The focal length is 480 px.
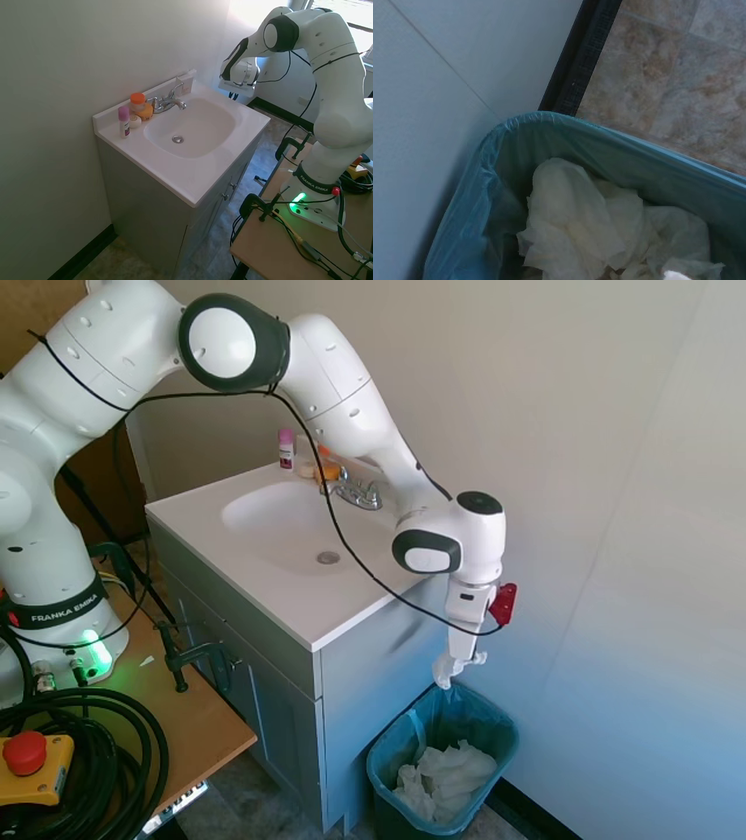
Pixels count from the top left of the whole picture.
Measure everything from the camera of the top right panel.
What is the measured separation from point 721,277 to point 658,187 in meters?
0.166

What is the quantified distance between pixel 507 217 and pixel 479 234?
0.086 meters

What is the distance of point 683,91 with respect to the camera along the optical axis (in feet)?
2.962

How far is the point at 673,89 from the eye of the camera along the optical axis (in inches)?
35.62

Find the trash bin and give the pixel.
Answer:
[555, 127]

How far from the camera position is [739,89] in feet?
2.945

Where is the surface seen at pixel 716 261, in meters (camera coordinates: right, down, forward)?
(0.202, 0.155, 0.618)

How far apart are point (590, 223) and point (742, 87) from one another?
1.583 ft

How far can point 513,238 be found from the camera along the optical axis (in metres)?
0.595

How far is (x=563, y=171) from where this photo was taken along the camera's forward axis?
54.8cm

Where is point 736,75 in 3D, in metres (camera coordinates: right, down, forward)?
(0.330, -0.121, 0.903)

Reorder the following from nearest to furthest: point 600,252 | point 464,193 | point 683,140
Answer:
point 464,193
point 600,252
point 683,140

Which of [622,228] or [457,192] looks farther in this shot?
[622,228]

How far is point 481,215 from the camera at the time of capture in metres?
0.448

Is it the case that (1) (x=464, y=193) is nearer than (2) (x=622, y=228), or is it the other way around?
(1) (x=464, y=193)

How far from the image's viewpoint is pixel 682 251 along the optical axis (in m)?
0.600

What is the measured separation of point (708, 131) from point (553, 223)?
44.0 centimetres

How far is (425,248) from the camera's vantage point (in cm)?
44.4
